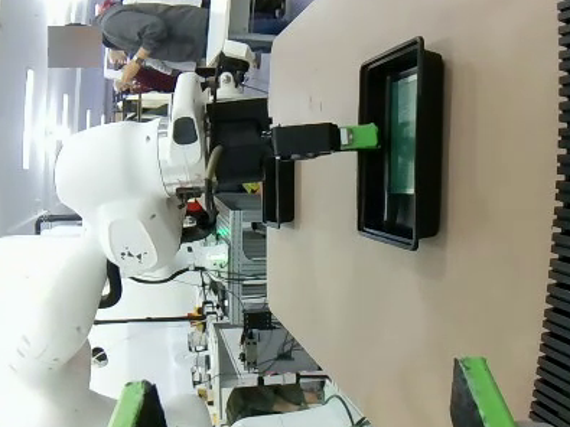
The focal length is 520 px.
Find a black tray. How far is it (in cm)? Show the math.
Location: (401, 81)
Edge pixels: (400, 45), (400, 245)
Span in pixels = 245 - 45 = 200 px
True span: about 19.2 cm
Depth = focal length * true span / span in pixels = 520 * 19.2 / 200 = 49.9 cm
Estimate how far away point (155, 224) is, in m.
0.503
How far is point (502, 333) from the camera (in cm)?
38.2
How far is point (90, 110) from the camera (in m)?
7.005
